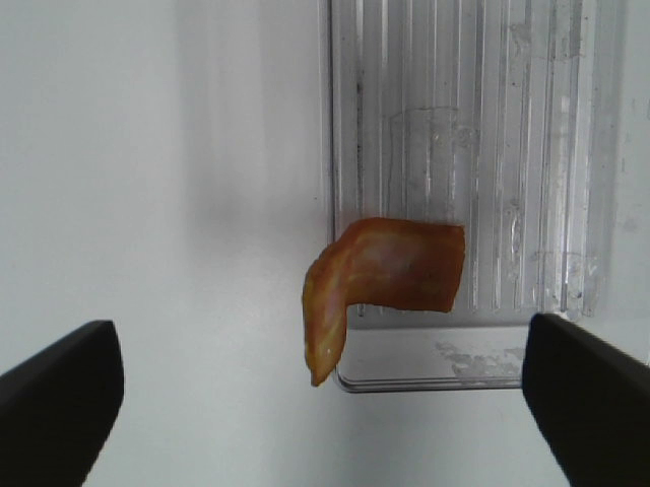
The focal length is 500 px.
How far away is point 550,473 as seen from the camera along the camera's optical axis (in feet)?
0.851

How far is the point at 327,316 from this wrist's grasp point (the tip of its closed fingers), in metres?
0.051

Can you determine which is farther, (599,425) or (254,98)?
(254,98)

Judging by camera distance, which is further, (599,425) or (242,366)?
(242,366)

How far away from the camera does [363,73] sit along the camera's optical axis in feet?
0.760

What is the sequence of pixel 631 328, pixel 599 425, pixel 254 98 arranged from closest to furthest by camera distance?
pixel 599 425 < pixel 254 98 < pixel 631 328

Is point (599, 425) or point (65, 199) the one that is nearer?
point (599, 425)

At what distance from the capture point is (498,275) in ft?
0.805

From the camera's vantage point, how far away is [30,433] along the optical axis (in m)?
0.085

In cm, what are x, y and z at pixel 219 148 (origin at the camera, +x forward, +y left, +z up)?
(23.3, 4.8, 3.4)

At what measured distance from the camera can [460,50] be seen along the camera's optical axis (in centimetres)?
23.1

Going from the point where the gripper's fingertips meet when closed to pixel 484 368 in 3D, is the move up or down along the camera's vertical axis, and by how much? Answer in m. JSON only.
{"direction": "down", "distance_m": 0.030}

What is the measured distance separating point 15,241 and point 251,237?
0.109 m

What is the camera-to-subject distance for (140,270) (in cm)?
23.9

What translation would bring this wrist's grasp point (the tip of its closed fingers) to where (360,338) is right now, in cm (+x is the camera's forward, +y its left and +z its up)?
(12.6, -1.8, -2.6)

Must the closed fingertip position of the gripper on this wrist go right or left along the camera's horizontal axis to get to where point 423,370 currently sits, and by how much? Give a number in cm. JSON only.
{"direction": "right", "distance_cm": 4.1}

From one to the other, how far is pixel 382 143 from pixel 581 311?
0.129m

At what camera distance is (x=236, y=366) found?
0.811ft

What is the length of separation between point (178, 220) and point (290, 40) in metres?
0.098

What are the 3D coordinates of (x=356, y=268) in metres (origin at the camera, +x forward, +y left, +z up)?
(0.232, -0.016, -0.022)

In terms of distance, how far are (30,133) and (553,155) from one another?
0.242 metres

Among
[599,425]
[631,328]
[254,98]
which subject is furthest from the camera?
[631,328]

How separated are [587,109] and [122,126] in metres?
0.215

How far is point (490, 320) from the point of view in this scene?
248 millimetres

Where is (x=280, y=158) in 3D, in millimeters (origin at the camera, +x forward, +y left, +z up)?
(235, 20, 29)

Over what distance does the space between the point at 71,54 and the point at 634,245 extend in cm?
27.8

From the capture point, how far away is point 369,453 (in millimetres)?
255
